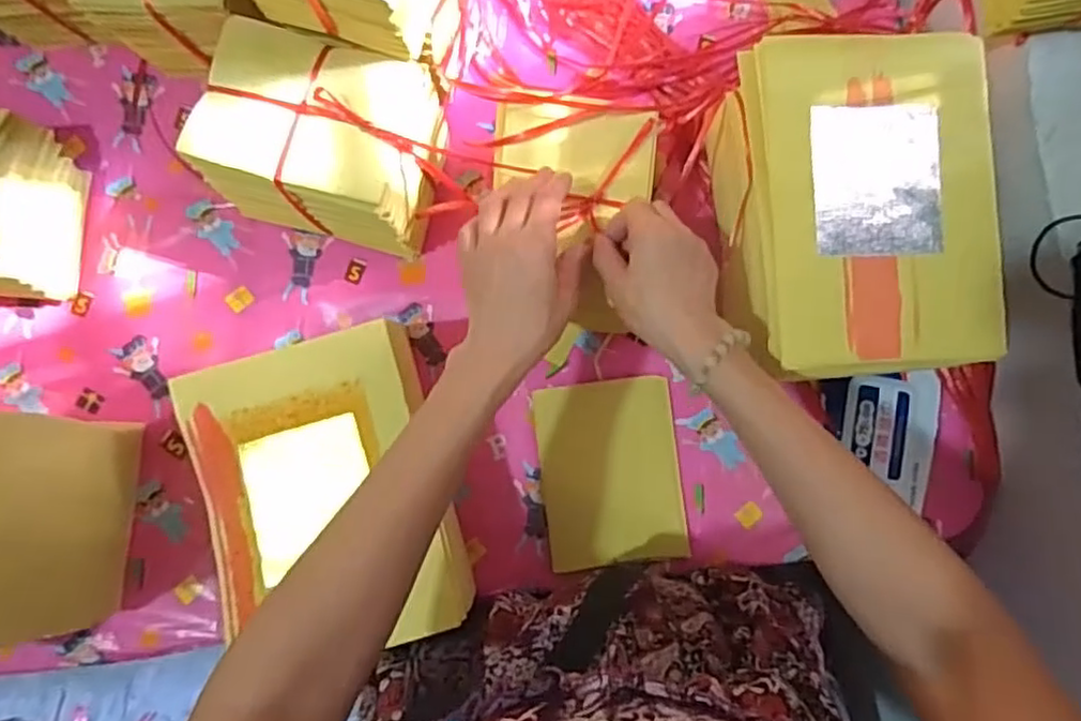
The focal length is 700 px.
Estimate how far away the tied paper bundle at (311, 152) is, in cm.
59.6
